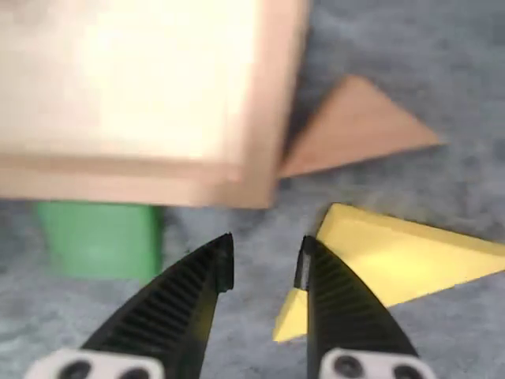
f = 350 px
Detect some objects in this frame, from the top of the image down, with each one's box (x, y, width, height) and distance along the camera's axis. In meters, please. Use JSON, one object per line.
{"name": "wooden tray", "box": [0, 0, 308, 207], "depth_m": 0.097}
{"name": "orange triangular block", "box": [279, 76, 162, 101], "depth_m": 0.094}
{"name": "green block", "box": [36, 201, 126, 79], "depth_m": 0.116}
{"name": "yellow triangular block", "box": [317, 204, 188, 102], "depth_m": 0.124}
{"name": "yellow triangular block", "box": [273, 288, 35, 54], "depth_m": 0.145}

